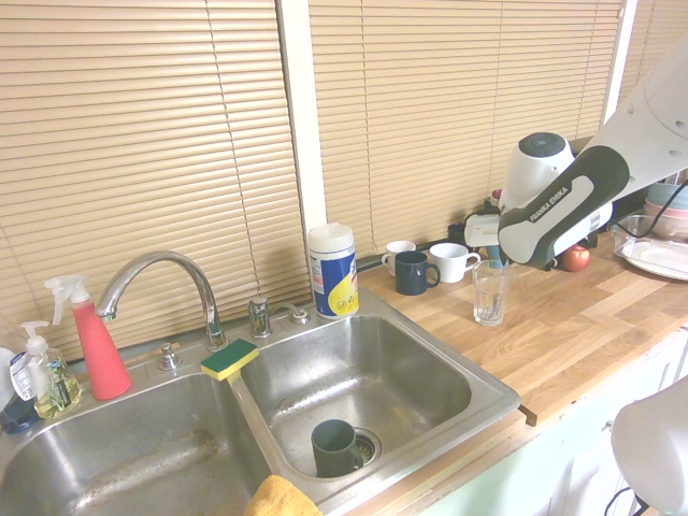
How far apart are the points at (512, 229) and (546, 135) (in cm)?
16.4
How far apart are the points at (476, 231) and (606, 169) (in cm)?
34.8
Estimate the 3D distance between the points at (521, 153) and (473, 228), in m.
0.190
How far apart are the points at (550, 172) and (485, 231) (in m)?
0.196
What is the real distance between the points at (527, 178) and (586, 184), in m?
0.172
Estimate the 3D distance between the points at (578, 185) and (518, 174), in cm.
17.3
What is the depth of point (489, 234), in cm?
83.9
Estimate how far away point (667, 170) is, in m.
0.468
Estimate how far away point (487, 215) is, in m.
0.810
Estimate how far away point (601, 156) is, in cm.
48.9
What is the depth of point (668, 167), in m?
0.464
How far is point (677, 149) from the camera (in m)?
0.447
